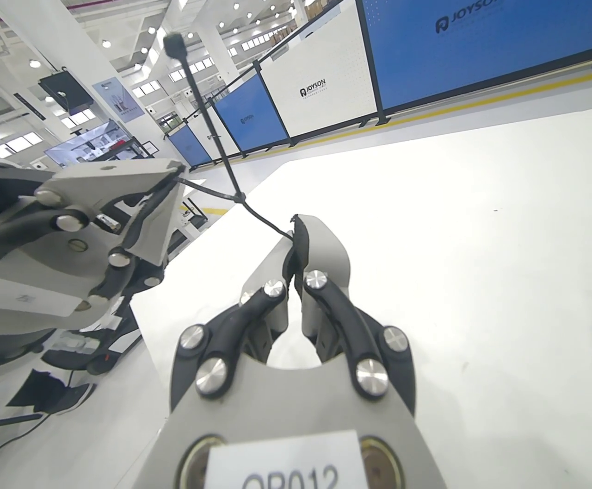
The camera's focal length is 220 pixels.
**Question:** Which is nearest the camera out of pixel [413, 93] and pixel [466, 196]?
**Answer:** pixel [466, 196]

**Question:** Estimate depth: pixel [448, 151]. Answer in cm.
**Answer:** 36

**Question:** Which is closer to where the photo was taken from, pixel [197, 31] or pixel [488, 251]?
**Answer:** pixel [488, 251]

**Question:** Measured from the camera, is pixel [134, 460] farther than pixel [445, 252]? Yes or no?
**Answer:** Yes.

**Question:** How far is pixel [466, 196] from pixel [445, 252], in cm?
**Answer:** 10

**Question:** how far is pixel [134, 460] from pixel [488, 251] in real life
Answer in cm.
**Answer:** 150

